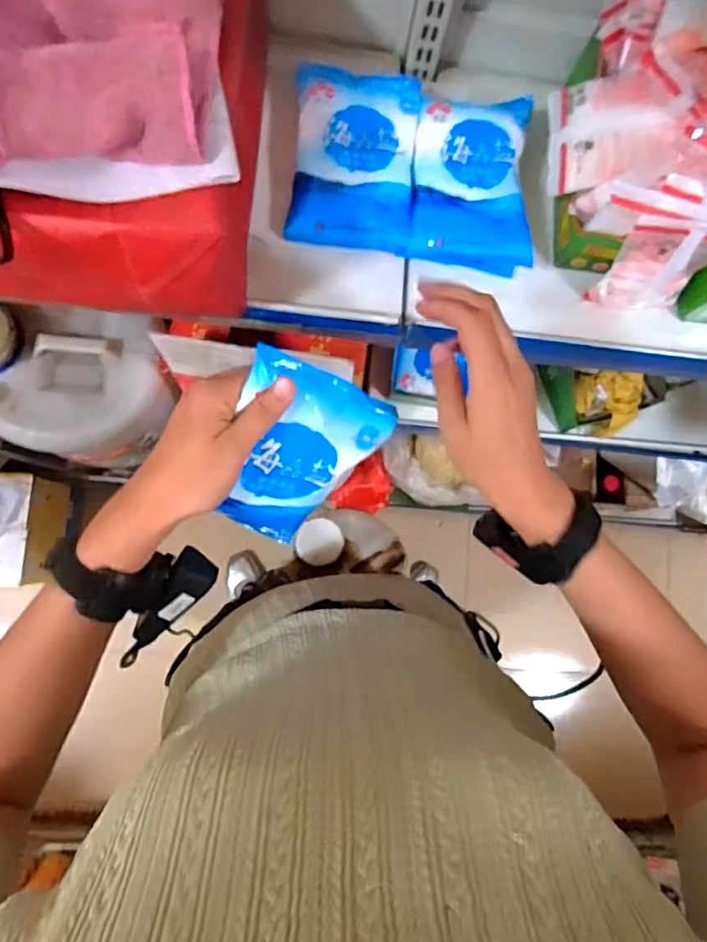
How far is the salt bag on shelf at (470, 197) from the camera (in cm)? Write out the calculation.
Edge pixels: (469, 103), (470, 269)
True size ≈ 15.7 cm
Size in pixels = √((470 − 469)² + (269 − 103)²) = 166 px
Focal length ≈ 560 px
Depth = focal length × true size / size in pixels = 560 × 15.7 / 166 = 53.0 cm
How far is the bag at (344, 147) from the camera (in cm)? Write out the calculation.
Edge pixels: (362, 74), (346, 248)
True size ≈ 16.5 cm
Size in pixels = √((362 − 346)² + (248 − 74)²) = 175 px
Depth = focal length × true size / size in pixels = 560 × 16.5 / 175 = 52.8 cm
